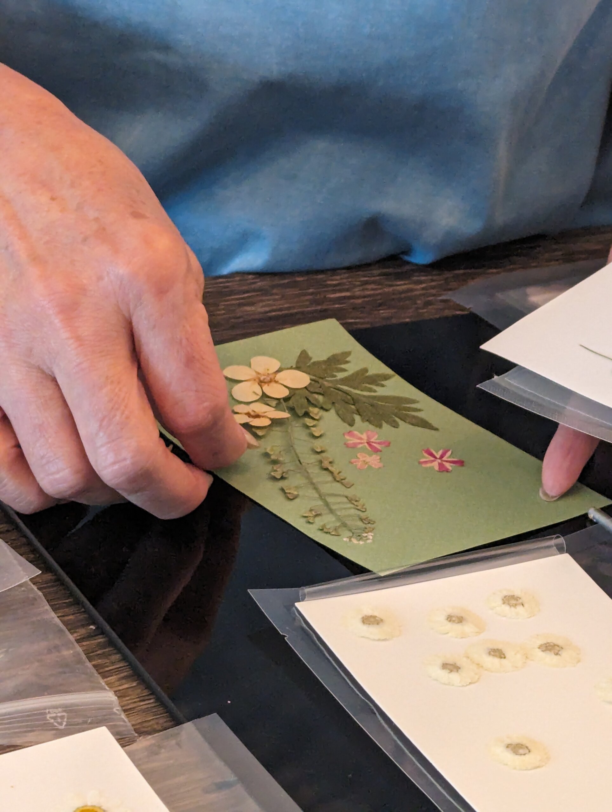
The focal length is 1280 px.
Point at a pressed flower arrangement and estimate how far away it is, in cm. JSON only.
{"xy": [306, 428], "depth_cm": 41.2}
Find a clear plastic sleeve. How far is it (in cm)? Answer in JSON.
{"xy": [521, 291], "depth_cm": 51.3}
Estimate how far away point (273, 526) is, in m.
0.367
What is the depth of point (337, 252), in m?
0.530
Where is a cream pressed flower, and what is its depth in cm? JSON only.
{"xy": [264, 379], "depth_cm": 43.3}
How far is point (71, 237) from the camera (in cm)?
35.4
